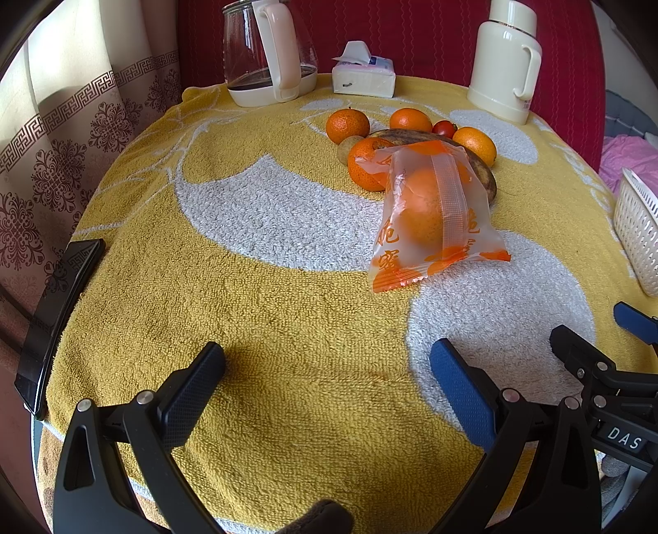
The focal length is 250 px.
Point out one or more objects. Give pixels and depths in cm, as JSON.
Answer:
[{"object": "translucent bagged orange", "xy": [428, 214], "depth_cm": 10.9}]

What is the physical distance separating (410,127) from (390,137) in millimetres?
33

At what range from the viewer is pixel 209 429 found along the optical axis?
0.289 feet

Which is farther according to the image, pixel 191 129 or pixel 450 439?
pixel 191 129

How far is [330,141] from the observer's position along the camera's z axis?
0.729 ft

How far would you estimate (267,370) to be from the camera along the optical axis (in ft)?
0.350

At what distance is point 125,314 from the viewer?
123mm

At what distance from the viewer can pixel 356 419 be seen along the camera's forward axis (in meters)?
0.091

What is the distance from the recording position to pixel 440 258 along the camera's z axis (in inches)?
4.73

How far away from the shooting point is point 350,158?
16.1cm

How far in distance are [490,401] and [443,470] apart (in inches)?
1.75

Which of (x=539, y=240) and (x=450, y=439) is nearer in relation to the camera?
(x=450, y=439)

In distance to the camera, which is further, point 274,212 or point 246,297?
point 274,212

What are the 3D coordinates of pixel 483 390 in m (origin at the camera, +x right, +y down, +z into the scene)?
(0.052, 0.040, 0.066)

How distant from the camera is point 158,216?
0.568 feet

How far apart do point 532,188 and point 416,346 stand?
212mm

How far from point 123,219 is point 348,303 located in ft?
0.735

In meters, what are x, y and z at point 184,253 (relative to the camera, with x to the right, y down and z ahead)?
(-0.095, -0.012, 0.151)
